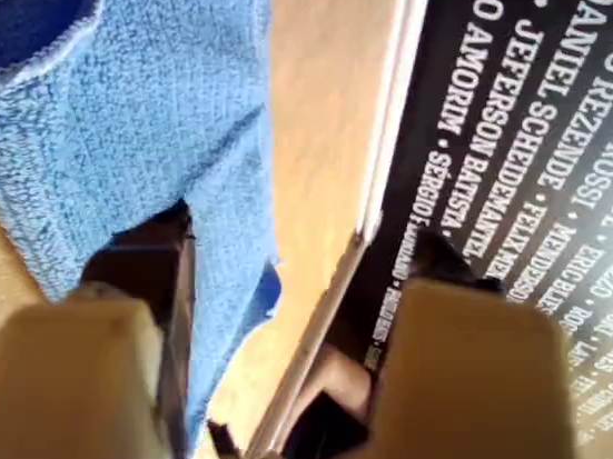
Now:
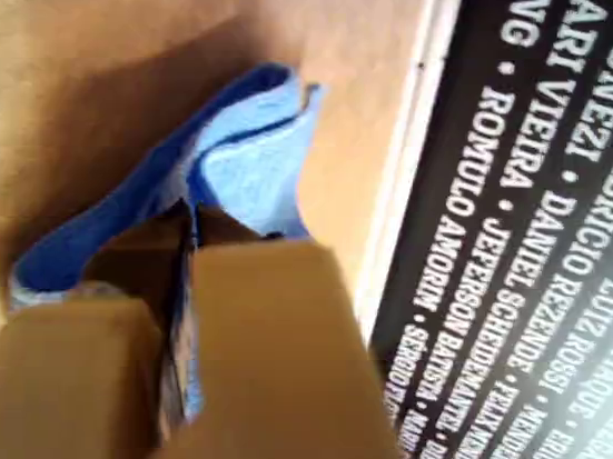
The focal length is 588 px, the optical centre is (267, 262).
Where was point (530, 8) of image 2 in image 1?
out of view
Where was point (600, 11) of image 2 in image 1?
out of view
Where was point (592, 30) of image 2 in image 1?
out of view
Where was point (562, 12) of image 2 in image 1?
out of view
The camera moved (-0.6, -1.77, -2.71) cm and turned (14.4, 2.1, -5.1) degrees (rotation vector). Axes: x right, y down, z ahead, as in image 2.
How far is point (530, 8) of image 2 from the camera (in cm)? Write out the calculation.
In image 1: out of view, so can't triangulate
Estimated depth ≈ 49.6 cm
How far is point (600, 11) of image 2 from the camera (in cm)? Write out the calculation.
In image 1: out of view, so can't triangulate
Estimated depth ≈ 47.3 cm
